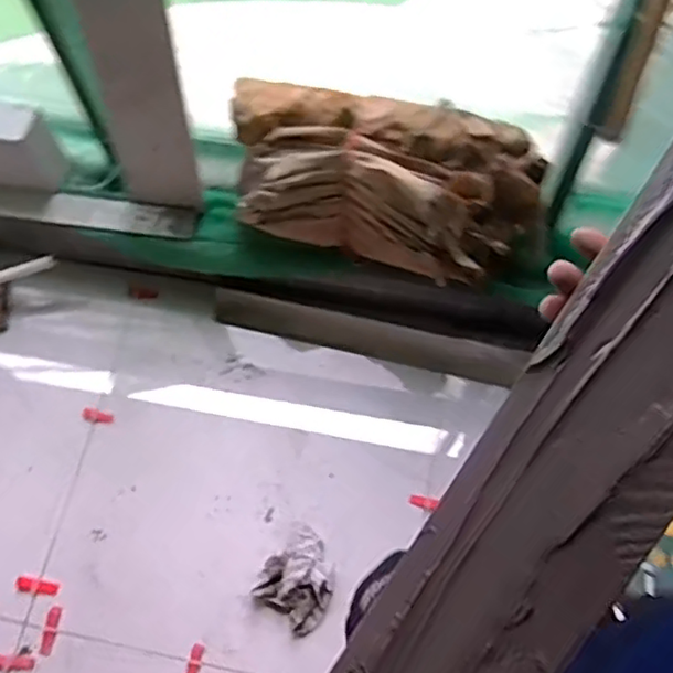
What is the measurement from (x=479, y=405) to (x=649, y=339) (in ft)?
7.606

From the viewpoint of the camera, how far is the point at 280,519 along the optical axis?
4.817 feet

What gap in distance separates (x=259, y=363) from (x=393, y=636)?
215.5 cm

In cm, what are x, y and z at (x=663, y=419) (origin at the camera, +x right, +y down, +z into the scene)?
(19.3, 4.9, 42.2)

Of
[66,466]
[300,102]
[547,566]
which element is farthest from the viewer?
[66,466]

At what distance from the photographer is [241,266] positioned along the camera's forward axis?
5.215ft

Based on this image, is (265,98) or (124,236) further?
(124,236)

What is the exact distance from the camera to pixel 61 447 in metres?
1.561

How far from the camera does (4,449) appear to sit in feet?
5.135

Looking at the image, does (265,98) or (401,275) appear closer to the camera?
(265,98)

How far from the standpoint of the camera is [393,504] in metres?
1.496

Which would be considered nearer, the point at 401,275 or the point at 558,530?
the point at 558,530

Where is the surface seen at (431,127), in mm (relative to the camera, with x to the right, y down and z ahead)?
(176, -387, 1320)

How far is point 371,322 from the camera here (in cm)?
163.8

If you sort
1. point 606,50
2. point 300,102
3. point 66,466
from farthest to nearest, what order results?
point 66,466 > point 300,102 > point 606,50

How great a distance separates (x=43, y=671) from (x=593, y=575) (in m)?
1.305

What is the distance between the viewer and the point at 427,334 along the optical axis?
162.5cm

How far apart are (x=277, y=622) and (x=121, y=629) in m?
0.309

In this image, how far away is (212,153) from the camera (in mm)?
1627

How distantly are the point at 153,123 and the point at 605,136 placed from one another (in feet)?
2.723

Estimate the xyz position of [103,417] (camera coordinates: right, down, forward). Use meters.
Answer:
(-0.515, 0.179, 1.576)

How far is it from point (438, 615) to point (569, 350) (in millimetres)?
197

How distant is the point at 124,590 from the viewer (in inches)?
56.88
